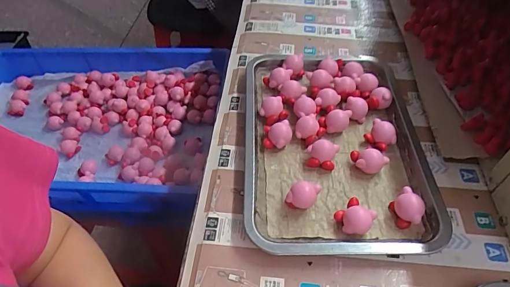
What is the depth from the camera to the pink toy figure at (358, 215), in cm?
37.8
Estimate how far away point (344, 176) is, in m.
0.445
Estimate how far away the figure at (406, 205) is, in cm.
38.7
